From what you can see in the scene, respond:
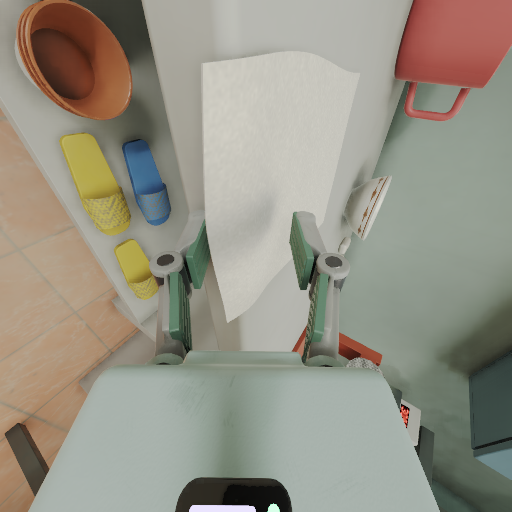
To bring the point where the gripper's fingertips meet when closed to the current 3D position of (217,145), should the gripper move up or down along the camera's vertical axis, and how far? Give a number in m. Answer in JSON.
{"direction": "up", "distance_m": 0.036}

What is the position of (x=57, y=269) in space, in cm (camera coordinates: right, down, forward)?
(-64.5, 4.4, 72.0)

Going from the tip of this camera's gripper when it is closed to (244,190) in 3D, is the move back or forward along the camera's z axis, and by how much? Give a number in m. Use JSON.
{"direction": "back", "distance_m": 0.020}

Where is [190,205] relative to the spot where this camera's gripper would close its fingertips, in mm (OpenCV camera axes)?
(-41, -23, 12)

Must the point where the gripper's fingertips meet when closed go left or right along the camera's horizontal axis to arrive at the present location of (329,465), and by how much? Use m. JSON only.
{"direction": "right", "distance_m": 0.016}

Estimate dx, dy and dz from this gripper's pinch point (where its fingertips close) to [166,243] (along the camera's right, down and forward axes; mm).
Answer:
(-320, -34, 663)

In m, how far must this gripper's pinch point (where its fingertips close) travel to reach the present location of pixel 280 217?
0.05

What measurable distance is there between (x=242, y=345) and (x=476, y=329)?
77.2 cm

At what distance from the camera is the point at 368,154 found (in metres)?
0.40

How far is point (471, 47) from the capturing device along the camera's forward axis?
0.826ft

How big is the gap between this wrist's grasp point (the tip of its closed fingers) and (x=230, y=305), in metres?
0.06

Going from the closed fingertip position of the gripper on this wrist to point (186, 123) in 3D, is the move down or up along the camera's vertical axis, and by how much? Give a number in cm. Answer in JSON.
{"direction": "up", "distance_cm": 5.6}

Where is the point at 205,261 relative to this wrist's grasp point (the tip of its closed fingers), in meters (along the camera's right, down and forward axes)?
(-0.026, 0.014, -0.010)

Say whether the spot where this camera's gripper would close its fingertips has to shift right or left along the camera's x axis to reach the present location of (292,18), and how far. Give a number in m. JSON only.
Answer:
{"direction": "right", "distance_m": 0.019}

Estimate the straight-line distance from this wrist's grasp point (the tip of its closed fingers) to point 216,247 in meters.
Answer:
0.02

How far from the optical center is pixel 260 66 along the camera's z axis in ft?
0.30

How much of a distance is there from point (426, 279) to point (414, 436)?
1.769 feet

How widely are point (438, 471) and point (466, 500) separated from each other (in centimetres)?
20.5

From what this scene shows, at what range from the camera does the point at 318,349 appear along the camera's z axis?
0.08 meters

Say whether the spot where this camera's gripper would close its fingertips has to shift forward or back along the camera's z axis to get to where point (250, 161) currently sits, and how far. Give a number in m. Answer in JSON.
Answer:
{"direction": "back", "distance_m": 0.025}
